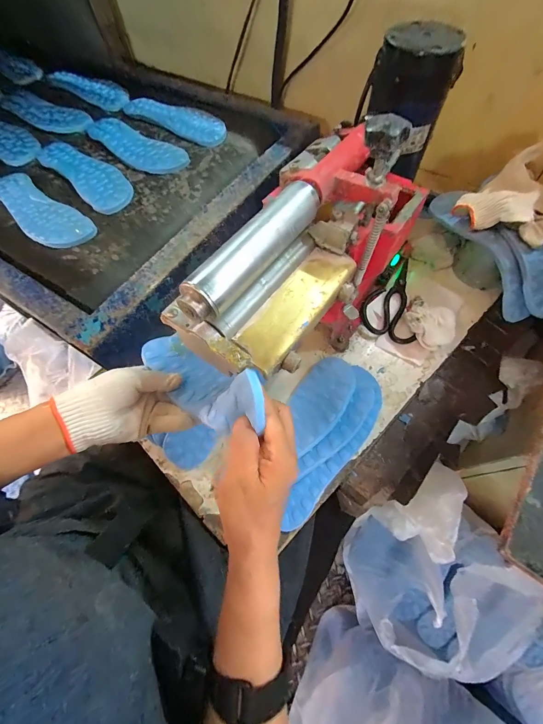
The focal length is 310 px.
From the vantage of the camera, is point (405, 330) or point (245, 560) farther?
point (405, 330)

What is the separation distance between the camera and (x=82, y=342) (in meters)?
0.397

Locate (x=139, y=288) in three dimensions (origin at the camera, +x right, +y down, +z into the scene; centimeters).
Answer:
(-18.4, -10.3, 43.1)

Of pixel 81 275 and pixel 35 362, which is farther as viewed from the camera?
pixel 35 362

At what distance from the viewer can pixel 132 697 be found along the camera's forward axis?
0.197 meters

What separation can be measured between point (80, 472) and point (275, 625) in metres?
0.344

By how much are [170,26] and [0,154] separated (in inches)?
19.67

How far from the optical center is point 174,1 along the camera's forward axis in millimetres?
670

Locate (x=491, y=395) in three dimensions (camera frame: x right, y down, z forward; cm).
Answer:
(34.7, 5.3, 48.8)

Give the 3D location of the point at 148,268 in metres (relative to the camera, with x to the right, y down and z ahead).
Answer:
(-0.179, -0.137, 0.451)

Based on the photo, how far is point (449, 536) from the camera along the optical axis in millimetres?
546

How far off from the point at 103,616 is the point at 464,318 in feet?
1.970

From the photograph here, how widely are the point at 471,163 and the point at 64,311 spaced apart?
69.2 centimetres

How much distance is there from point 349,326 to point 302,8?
54.1 cm

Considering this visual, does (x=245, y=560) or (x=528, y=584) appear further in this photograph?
(x=528, y=584)

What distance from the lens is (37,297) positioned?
43.1cm

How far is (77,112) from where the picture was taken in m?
0.639

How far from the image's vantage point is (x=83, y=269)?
457 mm

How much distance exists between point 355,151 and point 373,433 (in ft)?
1.154

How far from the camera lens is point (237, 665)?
0.229 meters

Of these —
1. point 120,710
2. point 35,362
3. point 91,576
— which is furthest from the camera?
point 35,362

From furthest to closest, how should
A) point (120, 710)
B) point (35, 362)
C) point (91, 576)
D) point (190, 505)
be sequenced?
point (35, 362)
point (190, 505)
point (91, 576)
point (120, 710)

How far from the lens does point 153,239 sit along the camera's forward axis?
0.490 m
